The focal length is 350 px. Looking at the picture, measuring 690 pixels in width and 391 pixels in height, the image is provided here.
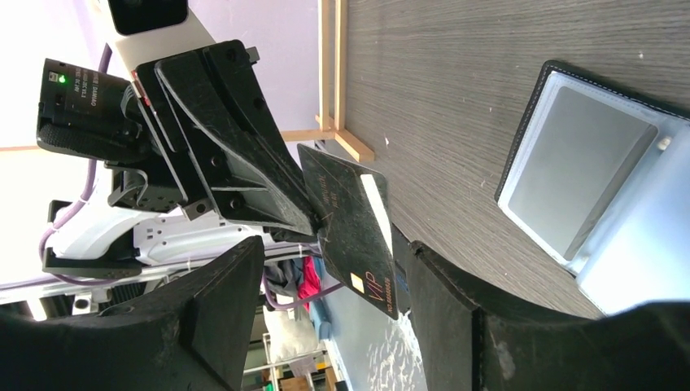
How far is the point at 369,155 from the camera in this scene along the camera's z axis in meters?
0.502

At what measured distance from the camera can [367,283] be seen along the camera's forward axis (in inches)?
6.82

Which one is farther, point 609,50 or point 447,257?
point 447,257

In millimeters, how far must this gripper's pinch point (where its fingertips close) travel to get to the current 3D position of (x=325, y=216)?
25

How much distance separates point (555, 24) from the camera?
20.2 centimetres

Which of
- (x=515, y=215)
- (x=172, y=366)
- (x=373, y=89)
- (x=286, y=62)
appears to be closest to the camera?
(x=172, y=366)

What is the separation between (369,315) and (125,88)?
48.8 cm

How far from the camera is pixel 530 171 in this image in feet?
0.716

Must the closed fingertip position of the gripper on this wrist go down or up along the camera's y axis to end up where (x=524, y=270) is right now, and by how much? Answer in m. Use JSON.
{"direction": "down", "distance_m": 0.032}

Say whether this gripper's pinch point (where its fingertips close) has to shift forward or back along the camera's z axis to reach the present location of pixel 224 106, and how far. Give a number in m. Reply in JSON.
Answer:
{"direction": "forward", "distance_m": 0.052}

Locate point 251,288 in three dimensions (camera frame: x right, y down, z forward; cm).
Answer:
(-3.2, 3.2, 12.7)

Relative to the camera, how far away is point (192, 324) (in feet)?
0.251

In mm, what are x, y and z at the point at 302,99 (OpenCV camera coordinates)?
(-77, -199, 700)

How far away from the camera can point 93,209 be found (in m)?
0.373

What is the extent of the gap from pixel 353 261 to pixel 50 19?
73.0 cm

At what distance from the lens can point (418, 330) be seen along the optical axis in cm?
12.1

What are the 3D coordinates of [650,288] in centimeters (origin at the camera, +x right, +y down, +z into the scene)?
(14.1, 4.0, 15.8)

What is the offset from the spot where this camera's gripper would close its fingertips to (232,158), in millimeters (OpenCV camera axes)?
(-60, -42, 55)

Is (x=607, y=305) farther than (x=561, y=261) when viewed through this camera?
No

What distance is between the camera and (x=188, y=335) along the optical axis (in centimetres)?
7.4

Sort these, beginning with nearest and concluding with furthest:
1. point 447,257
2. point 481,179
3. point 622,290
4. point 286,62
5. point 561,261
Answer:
point 622,290 < point 561,261 < point 481,179 < point 447,257 < point 286,62

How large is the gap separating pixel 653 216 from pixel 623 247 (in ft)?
0.069

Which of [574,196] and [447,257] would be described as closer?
[574,196]

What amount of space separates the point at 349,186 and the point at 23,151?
753 mm

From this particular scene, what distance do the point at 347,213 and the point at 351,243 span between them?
1.8cm

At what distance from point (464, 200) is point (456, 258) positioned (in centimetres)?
5.8

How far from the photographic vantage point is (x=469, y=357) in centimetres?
7.5
